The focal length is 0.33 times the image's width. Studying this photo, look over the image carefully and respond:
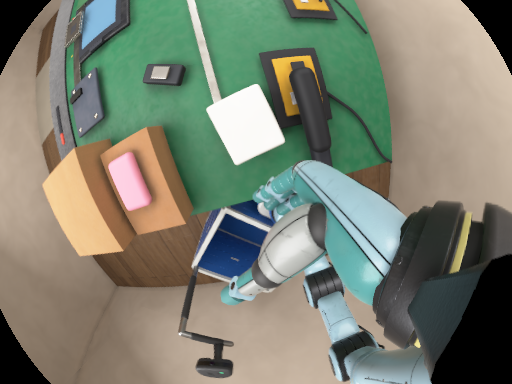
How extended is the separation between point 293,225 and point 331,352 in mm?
382

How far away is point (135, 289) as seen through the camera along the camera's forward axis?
75.37 inches

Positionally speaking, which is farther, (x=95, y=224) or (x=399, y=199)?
(x=399, y=199)

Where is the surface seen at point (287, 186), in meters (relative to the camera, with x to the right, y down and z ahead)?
(0.031, -0.005, 0.163)

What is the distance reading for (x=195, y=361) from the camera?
0.950 m

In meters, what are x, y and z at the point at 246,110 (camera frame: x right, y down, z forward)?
(-0.027, -0.231, 0.442)

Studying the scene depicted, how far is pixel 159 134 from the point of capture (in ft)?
1.702

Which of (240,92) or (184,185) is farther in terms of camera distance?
(184,185)

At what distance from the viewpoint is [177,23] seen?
1.237ft

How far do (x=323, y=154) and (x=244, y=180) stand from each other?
314mm

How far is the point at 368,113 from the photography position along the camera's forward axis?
576 millimetres

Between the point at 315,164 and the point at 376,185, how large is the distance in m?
1.918

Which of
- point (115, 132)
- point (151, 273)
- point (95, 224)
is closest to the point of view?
point (95, 224)

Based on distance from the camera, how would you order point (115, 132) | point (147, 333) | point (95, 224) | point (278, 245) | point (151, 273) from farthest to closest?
1. point (151, 273)
2. point (147, 333)
3. point (115, 132)
4. point (95, 224)
5. point (278, 245)

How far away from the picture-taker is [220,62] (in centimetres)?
47.6

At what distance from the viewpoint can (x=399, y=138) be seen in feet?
3.946

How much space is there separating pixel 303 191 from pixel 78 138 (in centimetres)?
106.0

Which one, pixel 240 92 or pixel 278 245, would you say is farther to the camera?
pixel 240 92

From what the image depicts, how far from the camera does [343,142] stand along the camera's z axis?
624 mm

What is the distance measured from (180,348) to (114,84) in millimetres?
2170

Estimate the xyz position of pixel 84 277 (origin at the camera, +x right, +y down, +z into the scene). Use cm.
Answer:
(-262.4, 130.8, 137.9)

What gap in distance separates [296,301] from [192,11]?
7.260 feet

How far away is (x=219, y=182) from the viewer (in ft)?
2.151
